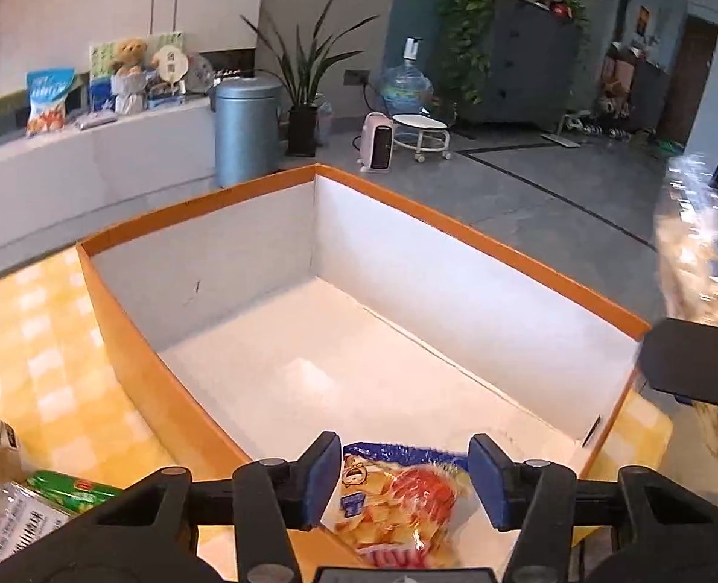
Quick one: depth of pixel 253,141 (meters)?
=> Roughly 1.56 m from the viewpoint.
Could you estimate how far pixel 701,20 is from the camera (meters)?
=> Roughly 3.24 m.
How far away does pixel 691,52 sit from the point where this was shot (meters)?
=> 3.52 m, roughly.
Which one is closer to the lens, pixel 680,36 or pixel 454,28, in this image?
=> Pixel 454,28 is closer to the camera.
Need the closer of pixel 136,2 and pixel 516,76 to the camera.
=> The closer one is pixel 136,2.
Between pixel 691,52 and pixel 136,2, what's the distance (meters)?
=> About 5.27 m.
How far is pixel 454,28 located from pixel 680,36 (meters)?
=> Roughly 3.60 m in a straight line.
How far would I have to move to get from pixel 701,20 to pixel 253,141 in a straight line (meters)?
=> Around 5.11 m, point to point.
